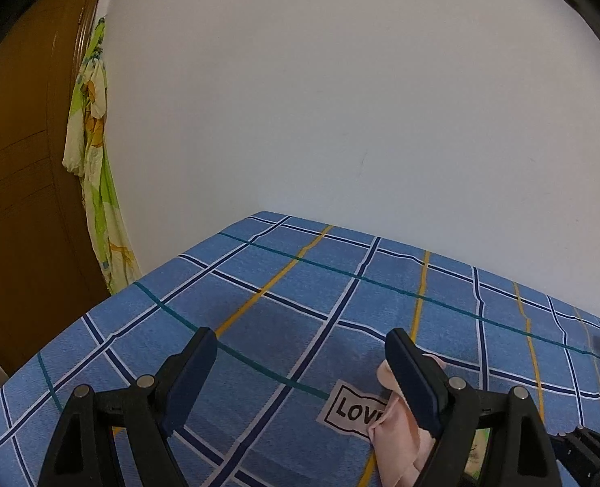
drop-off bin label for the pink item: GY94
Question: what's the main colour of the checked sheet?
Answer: blue

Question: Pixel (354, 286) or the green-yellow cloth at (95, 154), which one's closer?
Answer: pixel (354, 286)

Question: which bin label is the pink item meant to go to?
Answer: GY94

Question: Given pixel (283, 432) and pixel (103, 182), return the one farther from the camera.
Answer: pixel (103, 182)

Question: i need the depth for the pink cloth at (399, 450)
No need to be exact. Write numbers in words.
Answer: ten centimetres

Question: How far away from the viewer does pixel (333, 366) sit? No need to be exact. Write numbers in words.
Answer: seventeen centimetres

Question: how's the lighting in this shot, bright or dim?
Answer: fairly dim, indoor

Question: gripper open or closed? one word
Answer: open

